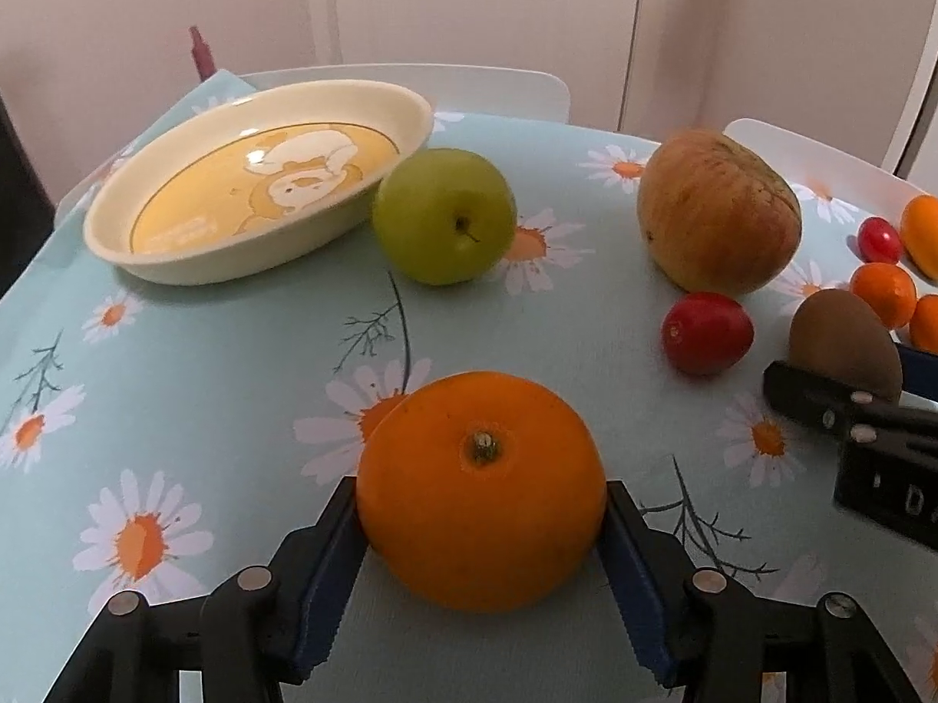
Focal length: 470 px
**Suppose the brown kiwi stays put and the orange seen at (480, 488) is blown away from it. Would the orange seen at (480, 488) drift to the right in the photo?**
no

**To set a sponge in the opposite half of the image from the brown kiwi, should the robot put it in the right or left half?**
left

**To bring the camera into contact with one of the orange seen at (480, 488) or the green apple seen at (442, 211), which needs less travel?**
the orange

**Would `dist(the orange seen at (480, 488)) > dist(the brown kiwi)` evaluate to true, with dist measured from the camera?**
no

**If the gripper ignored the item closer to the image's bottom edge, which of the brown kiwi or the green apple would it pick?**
the green apple

